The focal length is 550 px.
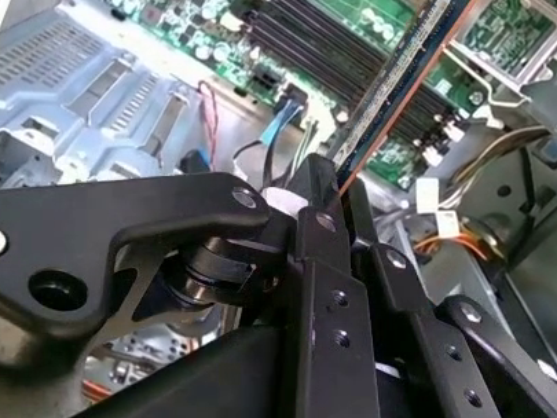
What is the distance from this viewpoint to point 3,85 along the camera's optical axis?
0.228 metres

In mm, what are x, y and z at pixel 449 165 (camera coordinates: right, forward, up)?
(119, 374, 30)

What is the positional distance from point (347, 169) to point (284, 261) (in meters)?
0.045

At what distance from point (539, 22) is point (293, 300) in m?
0.299

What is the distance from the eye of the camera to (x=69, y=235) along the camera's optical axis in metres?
0.077

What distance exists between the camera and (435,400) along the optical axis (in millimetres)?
80

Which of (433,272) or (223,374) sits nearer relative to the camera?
(223,374)

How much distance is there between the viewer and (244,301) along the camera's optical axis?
0.356ft

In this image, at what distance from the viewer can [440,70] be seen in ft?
1.090

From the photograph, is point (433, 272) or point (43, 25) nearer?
point (43, 25)

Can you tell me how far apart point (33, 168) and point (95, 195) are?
12.61 inches

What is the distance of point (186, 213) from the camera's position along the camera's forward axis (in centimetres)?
9.5

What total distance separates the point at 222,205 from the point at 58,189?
2.9cm

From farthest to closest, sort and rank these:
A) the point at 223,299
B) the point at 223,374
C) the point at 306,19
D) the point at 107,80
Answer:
the point at 306,19, the point at 107,80, the point at 223,299, the point at 223,374

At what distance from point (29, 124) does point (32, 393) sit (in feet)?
0.549

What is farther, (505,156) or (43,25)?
(505,156)

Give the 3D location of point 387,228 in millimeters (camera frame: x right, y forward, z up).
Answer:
(75, 369, -14)

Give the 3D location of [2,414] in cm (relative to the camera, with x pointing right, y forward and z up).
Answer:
(-3.2, 6.5, -2.4)

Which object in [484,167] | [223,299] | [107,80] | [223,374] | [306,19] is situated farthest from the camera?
[484,167]

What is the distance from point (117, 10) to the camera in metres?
0.324

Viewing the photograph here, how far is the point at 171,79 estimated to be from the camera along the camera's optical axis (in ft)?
1.108

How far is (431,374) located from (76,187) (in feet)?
0.207

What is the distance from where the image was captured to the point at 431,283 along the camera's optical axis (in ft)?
1.237
